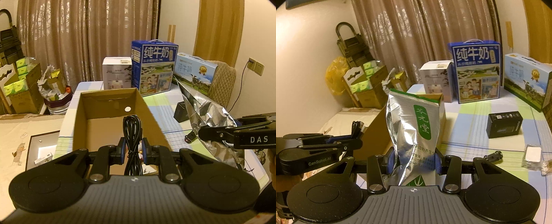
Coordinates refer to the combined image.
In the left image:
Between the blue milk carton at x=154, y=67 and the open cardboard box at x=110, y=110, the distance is 29.8 centimetres.
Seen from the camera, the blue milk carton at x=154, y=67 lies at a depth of 60.0 centimetres.
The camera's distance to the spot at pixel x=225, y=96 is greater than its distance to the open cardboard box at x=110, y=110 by 44.0 centimetres.
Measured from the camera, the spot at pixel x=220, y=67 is 81.4 centimetres away.
